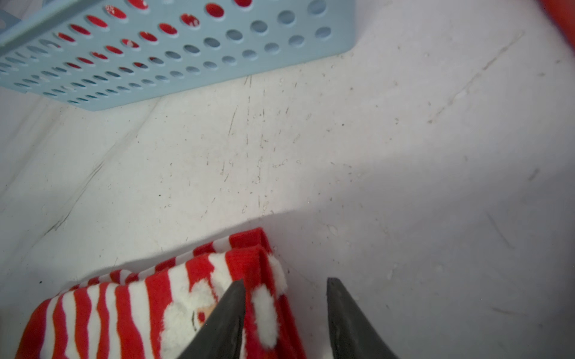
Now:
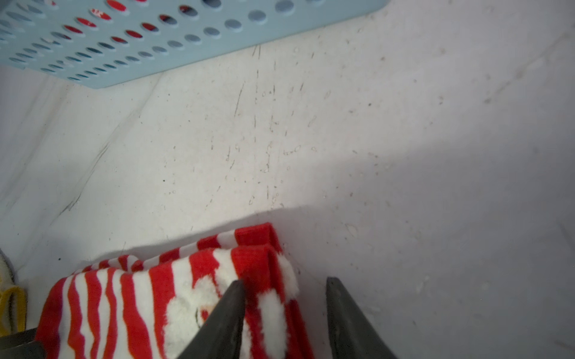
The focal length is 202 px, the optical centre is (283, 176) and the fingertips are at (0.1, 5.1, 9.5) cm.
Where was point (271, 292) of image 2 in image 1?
[262, 286]
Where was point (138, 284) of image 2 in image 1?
[133, 295]
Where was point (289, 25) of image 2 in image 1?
[276, 61]
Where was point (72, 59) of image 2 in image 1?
[76, 85]
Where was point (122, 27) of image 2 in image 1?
[131, 60]
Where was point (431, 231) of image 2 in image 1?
[396, 226]
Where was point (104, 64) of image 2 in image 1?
[107, 89]
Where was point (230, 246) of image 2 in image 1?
[224, 250]
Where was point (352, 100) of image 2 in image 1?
[329, 121]
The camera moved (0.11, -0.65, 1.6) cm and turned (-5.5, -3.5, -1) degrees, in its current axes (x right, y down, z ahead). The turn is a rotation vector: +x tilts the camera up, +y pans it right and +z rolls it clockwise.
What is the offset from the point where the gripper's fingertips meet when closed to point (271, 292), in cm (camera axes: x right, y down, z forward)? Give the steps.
Same point in image 1: (262, 286)
Lens distortion: small
Without the rotation = (262, 286) rotated by (5.5, 3.5, 1) degrees = (273, 261)
Shift in y = 261 - 292 = -31 px
Pixels from centre = 261 - 176 = 85 px
Depth = (focal length · move down - pixels from centre · move ahead) / shift = (202 · (-0.65) - 85 · 1.6) / (-31) = (-131.3 - 136) / (-31) = -267.3 / (-31) = 8.6 cm
Right of the camera ≈ -0.5 cm
Down from the camera ≈ 4.6 cm
From the fingertips = (right, down, depth) - fingertips = (-0.5, 4.6, 8.6) - (0.1, 5.1, 9.5) = (-0.6, -0.5, -0.9) cm
Between the fingers? yes
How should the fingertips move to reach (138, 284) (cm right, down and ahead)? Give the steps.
Same point in image 1: (133, 295)
Lens distortion: small
Without the rotation = (133, 295) rotated by (5.5, 3.5, 1) degrees = (156, 264)
Shift in y = 264 - 284 = -20 px
Pixels from centre = 264 - 176 = 88 px
Depth = (focal length · move down - pixels from centre · move ahead) / shift = (202 · (-0.65) - 88 · 1.6) / (-20) = (-131.3 - 140.8) / (-20) = -272.1 / (-20) = 13.6 cm
Right of the camera ≈ -9.8 cm
Down from the camera ≈ 6.9 cm
From the fingertips = (right, down, depth) - fingertips = (-9.8, 6.9, 13.6) - (0.1, 5.1, 9.5) = (-9.9, 1.8, 4.1) cm
Between the fingers? no
